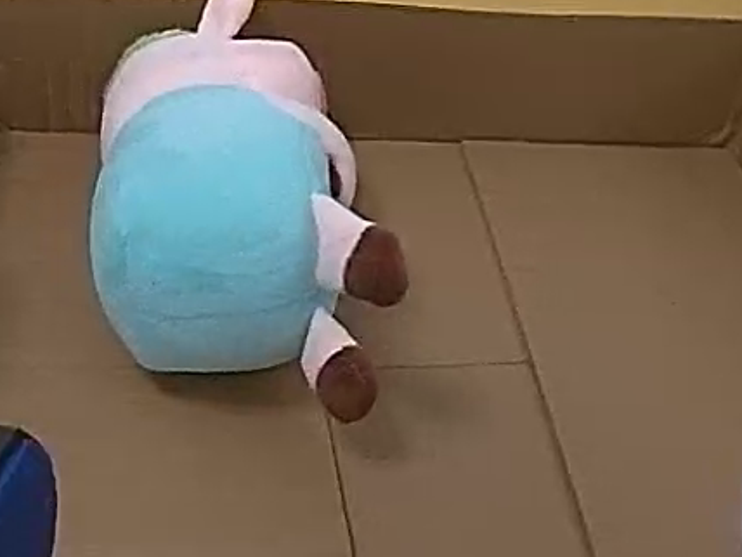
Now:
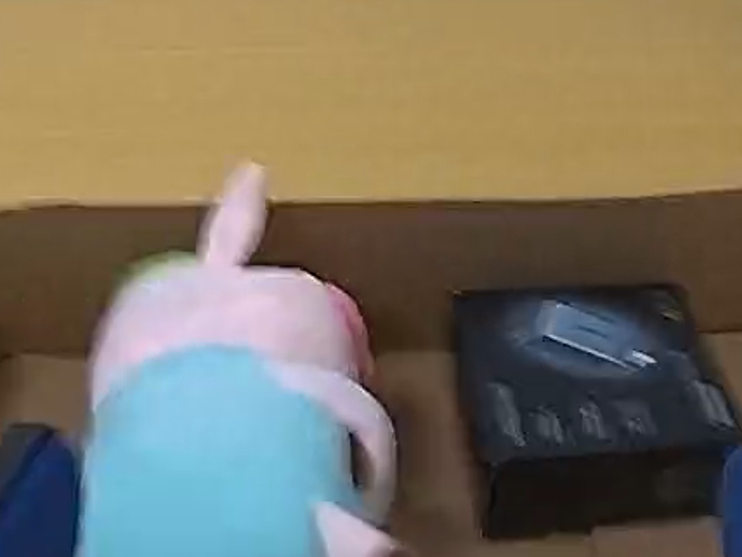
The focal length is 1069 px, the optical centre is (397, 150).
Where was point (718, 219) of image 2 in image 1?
[599, 35]
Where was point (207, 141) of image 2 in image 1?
out of view
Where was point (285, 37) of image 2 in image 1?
out of view
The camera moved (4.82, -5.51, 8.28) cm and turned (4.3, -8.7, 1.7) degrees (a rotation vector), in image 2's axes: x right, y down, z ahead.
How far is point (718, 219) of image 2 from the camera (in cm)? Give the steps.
In image 1: (599, 35)
Lens distortion: too large to triangulate
Estimated depth ≈ 46.0 cm
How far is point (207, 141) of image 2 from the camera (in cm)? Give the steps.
In image 1: out of view, so can't triangulate
Estimated depth ≈ 66.6 cm
